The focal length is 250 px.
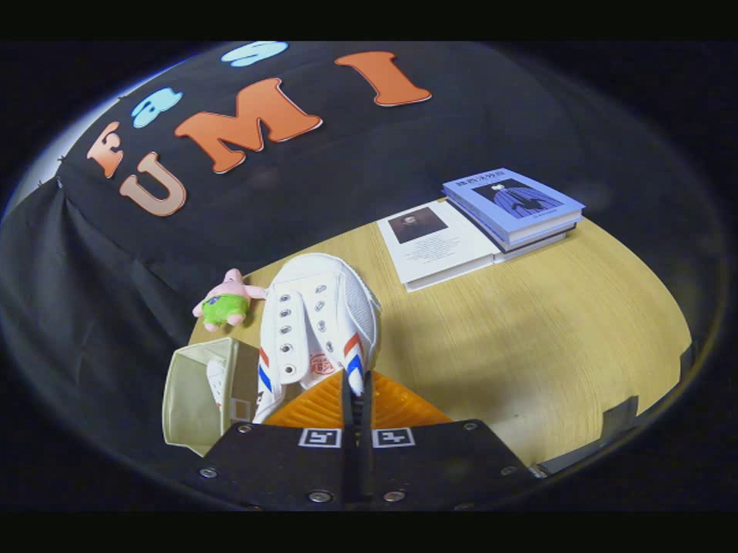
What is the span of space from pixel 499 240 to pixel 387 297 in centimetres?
22.6

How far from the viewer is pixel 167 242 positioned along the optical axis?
71.3 cm

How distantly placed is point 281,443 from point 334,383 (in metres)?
0.058

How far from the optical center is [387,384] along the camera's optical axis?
118mm

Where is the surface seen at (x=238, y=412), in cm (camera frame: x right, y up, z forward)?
(-15.7, -18.8, 23.3)

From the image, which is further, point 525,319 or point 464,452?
point 525,319

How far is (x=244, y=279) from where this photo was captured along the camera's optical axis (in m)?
0.740

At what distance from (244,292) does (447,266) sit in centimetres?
48.5

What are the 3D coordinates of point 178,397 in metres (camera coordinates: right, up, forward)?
(-0.335, -0.242, 0.298)

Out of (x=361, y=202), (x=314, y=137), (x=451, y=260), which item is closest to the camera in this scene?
(x=451, y=260)

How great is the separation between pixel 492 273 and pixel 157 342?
51.06 inches

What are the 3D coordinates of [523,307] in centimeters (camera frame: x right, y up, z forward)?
(23.1, -5.0, 32.1)

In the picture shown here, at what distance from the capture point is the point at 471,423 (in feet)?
0.228

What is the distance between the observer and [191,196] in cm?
60.1

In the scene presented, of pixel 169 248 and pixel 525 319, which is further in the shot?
pixel 169 248

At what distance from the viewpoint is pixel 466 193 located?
0.453 metres

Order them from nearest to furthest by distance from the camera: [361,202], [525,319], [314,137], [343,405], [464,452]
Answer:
[464,452], [343,405], [525,319], [314,137], [361,202]

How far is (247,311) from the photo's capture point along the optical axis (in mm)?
575

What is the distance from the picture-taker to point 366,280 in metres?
0.503

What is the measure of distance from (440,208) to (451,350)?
0.377 meters

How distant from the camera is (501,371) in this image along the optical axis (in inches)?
10.52

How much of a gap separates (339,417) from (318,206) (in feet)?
2.265

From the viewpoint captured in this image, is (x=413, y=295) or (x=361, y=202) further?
(x=361, y=202)
